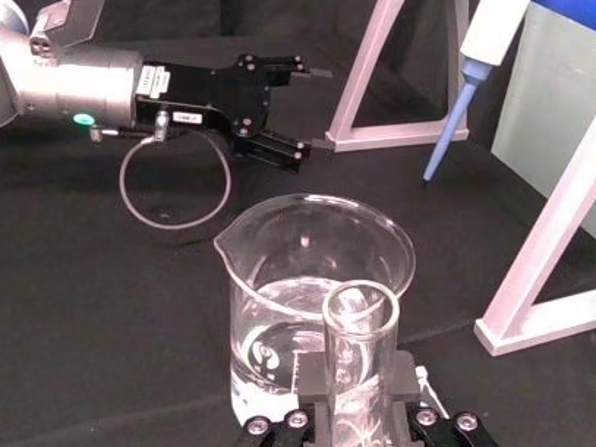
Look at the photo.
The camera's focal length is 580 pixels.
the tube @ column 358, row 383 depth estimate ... 14 cm
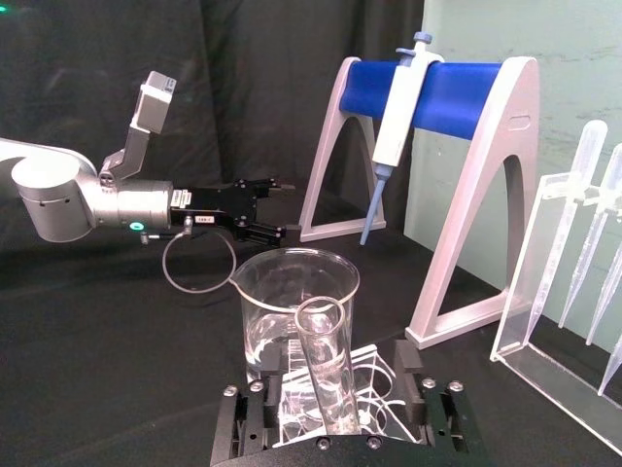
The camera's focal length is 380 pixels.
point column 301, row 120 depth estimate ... 90 cm
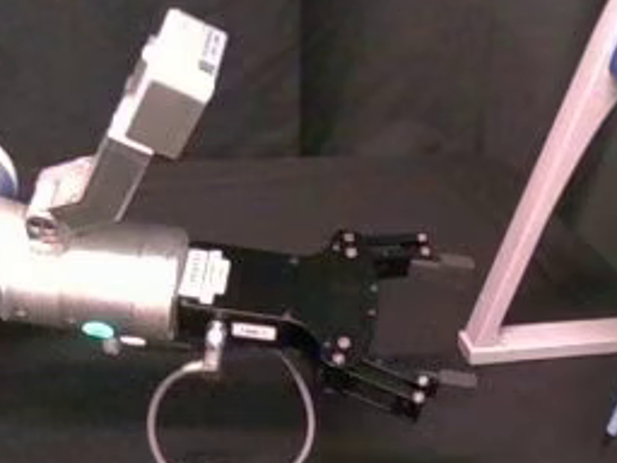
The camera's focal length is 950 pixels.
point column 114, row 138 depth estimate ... 39 cm
